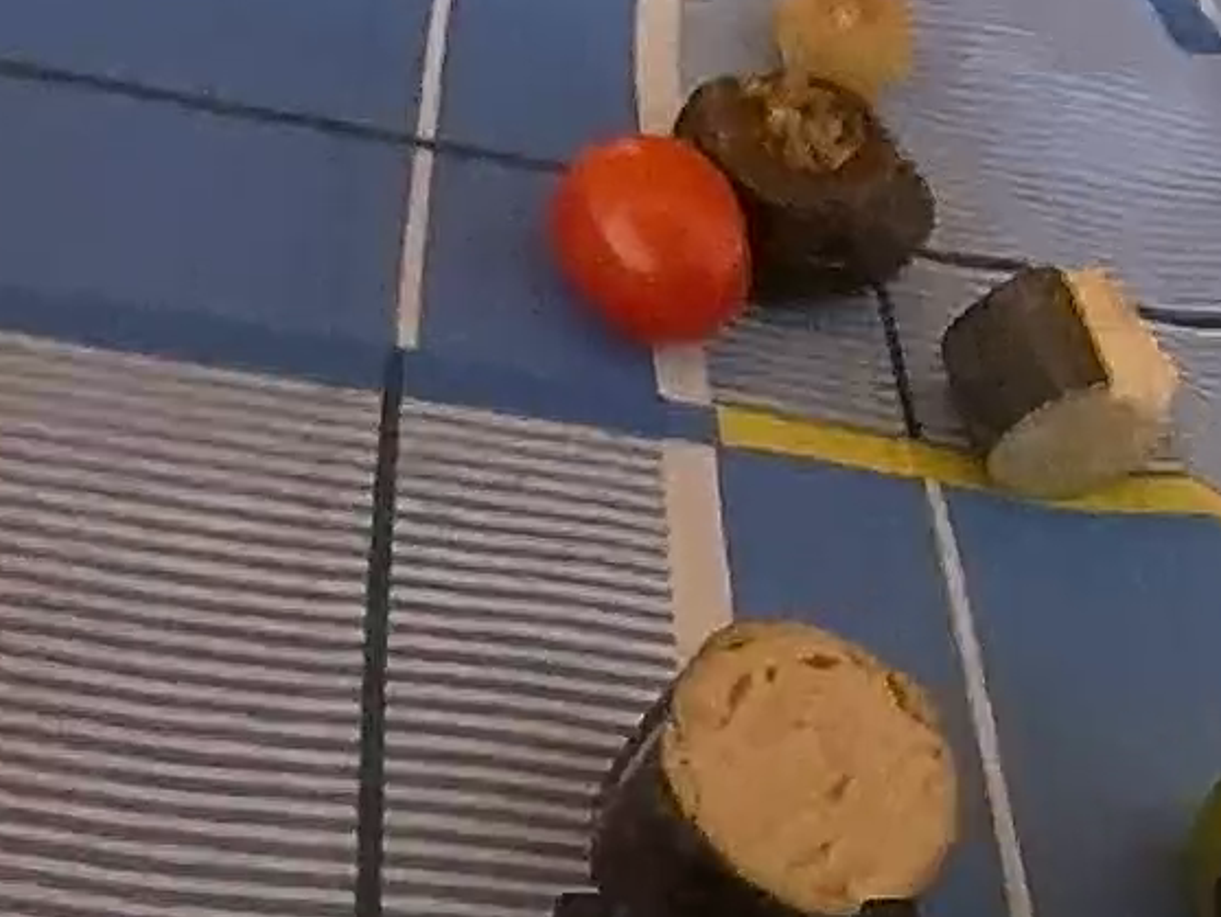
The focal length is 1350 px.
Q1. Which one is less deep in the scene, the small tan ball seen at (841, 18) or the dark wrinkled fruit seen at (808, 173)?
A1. the dark wrinkled fruit

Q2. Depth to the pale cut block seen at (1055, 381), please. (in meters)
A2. roughly 0.185m

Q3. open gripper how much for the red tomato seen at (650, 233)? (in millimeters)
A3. roughly 32mm

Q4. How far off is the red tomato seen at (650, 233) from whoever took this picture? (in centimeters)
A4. roughly 17.9cm

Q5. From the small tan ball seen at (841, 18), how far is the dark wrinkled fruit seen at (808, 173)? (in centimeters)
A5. roughly 5.3cm

